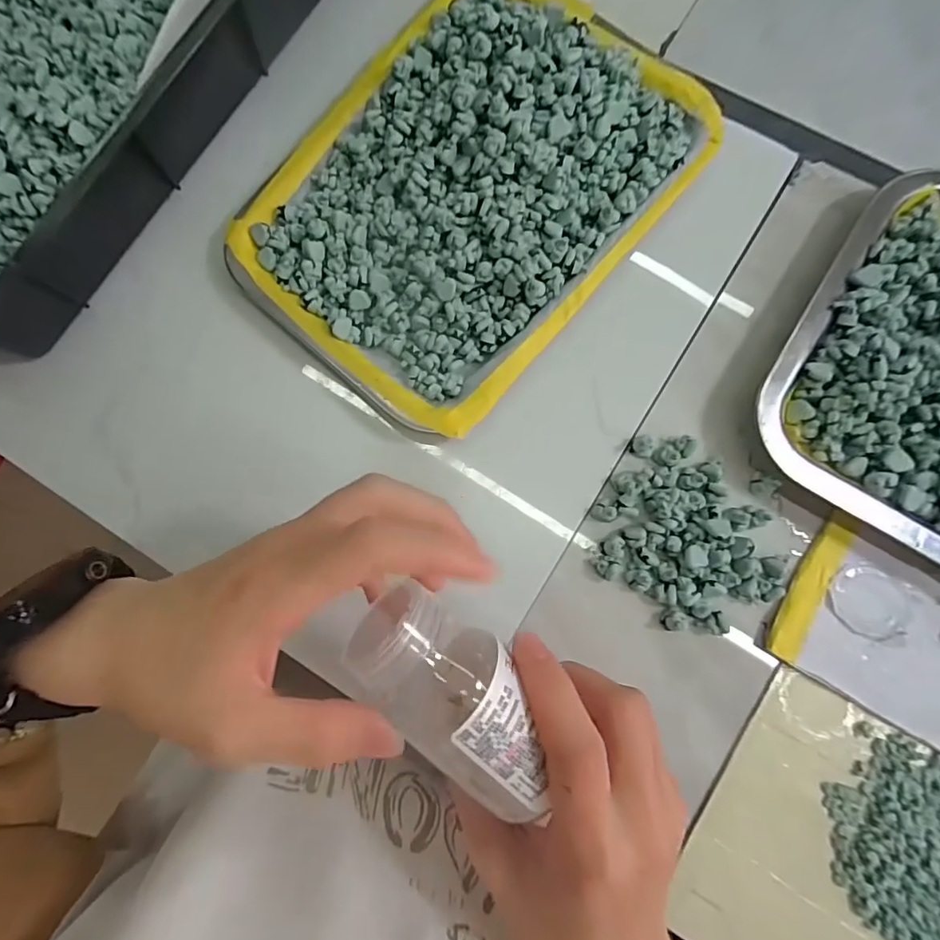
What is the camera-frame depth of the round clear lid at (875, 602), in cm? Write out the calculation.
Opposite edges: (831, 582), (909, 624)
Physical span parallel to the image plane ≈ 4.6 cm
Span in pixels = √((909 - 831)² + (624 - 582)²) = 89 px
Focal length ≈ 510 px
Depth = focal length × physical span / span in pixels = 510 × 4.6 / 89 = 26.4 cm
